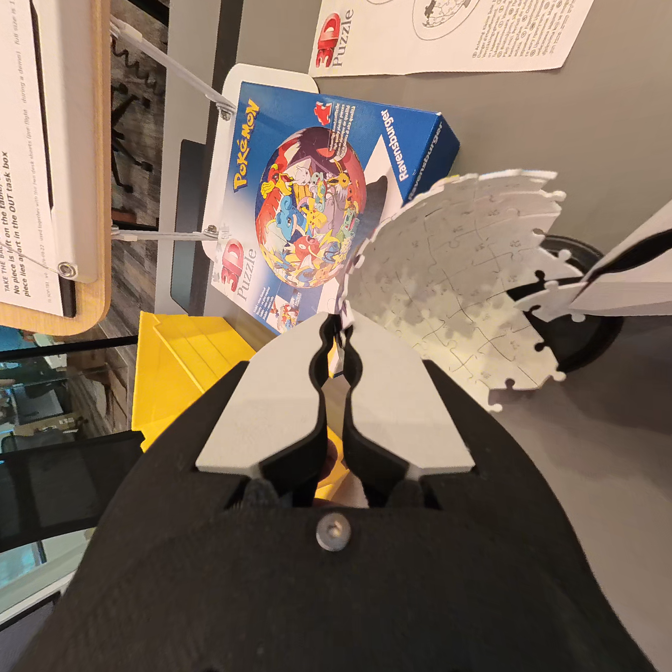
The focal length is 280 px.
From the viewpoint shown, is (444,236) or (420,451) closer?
(420,451)

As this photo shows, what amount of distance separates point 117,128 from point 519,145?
3.131 meters

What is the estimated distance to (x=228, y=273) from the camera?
30.1 cm

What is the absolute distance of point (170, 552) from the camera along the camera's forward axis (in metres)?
0.046

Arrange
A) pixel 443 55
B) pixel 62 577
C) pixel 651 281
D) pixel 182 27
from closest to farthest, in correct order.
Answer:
pixel 651 281 < pixel 443 55 < pixel 182 27 < pixel 62 577

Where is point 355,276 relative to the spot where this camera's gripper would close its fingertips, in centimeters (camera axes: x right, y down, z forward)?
(0.9, -1.7, -1.4)

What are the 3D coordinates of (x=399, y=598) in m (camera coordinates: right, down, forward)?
(0.009, 0.039, 0.042)

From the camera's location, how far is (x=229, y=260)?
296mm

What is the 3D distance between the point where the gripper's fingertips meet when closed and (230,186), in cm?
21.6

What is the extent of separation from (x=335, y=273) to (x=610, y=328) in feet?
0.561

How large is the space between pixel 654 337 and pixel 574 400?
0.052 m

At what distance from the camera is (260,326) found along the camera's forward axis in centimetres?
36.6

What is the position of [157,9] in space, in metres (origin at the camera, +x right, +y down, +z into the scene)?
(-0.837, -1.531, 1.324)

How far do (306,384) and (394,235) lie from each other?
9.0cm

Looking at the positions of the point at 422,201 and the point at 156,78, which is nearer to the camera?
the point at 422,201

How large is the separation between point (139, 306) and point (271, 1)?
2.774 meters

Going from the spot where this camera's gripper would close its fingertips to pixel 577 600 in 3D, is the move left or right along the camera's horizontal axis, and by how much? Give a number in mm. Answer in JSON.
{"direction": "right", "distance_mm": 38}

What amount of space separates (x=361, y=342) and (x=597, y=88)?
19.7 cm

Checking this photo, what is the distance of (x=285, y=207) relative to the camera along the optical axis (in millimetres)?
240

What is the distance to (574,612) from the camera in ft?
0.135

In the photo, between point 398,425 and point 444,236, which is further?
point 444,236

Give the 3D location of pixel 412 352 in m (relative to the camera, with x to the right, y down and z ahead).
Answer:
(0.027, 0.006, 0.098)

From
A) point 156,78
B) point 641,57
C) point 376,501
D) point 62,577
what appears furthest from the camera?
point 62,577

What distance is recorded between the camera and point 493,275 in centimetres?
16.8

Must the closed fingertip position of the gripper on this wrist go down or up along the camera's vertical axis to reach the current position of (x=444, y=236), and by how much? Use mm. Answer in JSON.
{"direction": "up", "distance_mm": 42}

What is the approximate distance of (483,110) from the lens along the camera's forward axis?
18.7 cm

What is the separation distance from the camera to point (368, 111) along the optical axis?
18.3 centimetres
